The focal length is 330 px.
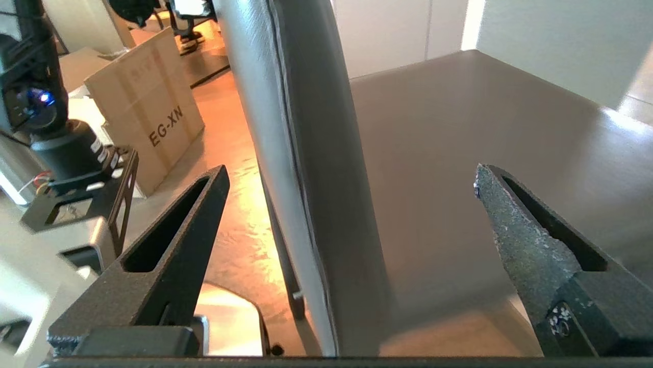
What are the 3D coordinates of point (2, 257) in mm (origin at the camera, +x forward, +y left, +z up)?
(307, 309, -70)

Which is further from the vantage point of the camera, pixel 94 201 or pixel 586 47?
pixel 586 47

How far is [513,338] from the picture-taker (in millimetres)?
733

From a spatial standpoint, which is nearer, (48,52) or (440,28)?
(48,52)

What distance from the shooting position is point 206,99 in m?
1.943

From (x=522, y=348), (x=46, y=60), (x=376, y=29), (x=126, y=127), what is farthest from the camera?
(x=376, y=29)

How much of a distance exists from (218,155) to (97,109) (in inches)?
20.46

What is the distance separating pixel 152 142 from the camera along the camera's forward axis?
1.295m

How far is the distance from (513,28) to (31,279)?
90.5 cm

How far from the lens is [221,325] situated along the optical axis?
590mm

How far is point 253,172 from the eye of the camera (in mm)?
1369

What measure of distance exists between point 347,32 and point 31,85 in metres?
1.413

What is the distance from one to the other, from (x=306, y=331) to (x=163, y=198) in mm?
839

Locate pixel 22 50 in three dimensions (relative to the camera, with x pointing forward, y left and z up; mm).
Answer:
(463, 436, 190)

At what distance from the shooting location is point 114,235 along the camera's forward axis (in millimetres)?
485

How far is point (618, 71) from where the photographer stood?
0.923m

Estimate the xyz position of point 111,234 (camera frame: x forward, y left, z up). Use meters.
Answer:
(0.482, 0.321, -0.074)

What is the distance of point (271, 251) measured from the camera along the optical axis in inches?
41.52

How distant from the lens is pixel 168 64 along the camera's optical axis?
1346 mm

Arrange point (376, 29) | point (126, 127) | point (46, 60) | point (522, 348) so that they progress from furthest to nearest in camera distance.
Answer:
point (376, 29) > point (126, 127) > point (522, 348) > point (46, 60)

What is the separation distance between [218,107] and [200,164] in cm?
52.9

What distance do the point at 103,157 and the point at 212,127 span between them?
45.27 inches

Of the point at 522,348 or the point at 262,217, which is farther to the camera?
the point at 262,217
